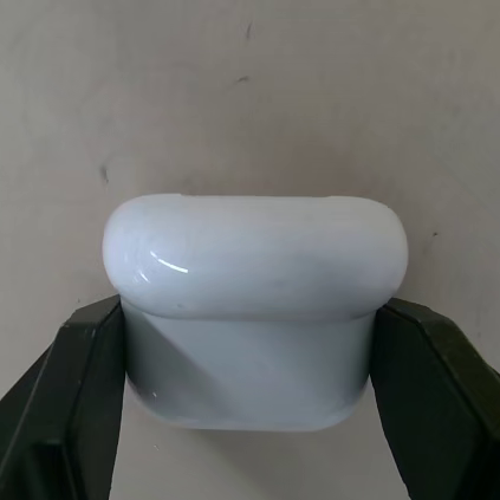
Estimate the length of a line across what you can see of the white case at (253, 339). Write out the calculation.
Physical size ≈ 4.5 cm
Edge pixels: (252, 429), (256, 196)
Size in the image = √((256 − 252)² + (429 − 196)²) = 233 px
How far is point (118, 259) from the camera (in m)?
0.080
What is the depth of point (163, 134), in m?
0.097
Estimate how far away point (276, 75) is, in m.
0.092
